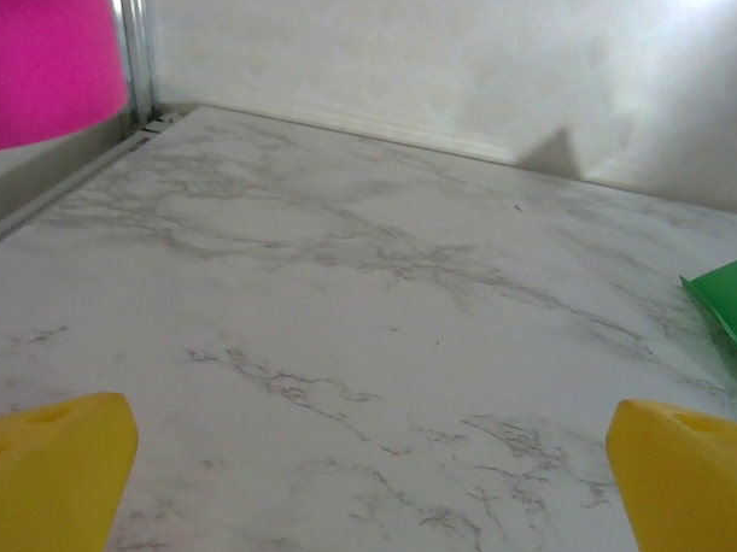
measured depth of pixel [10, 405] = 7.8 inches
pixel [568, 206] depth (from camera) = 17.1 inches
deeper of pixel [452, 205] and pixel [601, 169] = pixel [601, 169]
pixel [613, 218] distance from viewpoint = 16.8 inches
estimated depth of pixel [258, 486] = 7.4 inches
range to pixel [1, 358] = 8.5 inches
